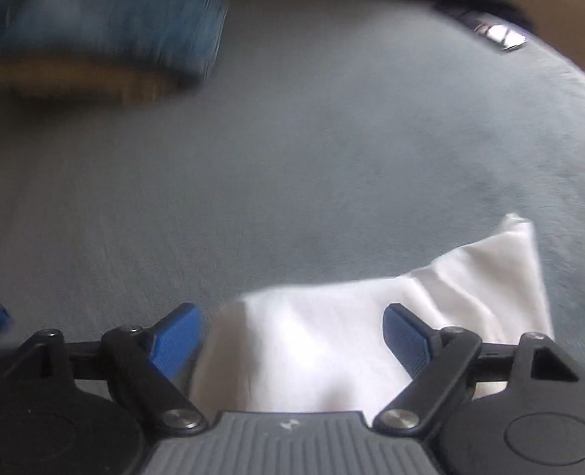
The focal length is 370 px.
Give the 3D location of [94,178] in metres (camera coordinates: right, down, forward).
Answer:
(-0.179, -0.054, 0.296)

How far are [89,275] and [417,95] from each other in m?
0.35

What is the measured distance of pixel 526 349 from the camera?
78 millimetres

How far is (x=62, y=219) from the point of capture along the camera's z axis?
0.27 meters

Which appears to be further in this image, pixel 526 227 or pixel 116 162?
pixel 116 162

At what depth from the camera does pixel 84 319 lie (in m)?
0.23

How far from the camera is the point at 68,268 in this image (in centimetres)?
24.9

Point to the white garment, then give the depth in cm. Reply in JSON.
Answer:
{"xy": [333, 341], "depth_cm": 18.0}

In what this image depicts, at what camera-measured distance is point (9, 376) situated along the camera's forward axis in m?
0.07

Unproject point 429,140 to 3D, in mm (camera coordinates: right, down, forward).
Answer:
(124, -88, 311)

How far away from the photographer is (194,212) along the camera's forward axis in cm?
26.9

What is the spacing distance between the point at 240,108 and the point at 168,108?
0.08 meters

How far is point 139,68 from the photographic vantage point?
349 millimetres

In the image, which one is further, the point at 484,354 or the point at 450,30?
the point at 450,30

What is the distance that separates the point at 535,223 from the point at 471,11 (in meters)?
0.47

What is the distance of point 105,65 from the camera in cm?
33.4

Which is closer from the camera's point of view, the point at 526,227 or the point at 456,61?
the point at 526,227

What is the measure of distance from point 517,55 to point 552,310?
0.41 metres
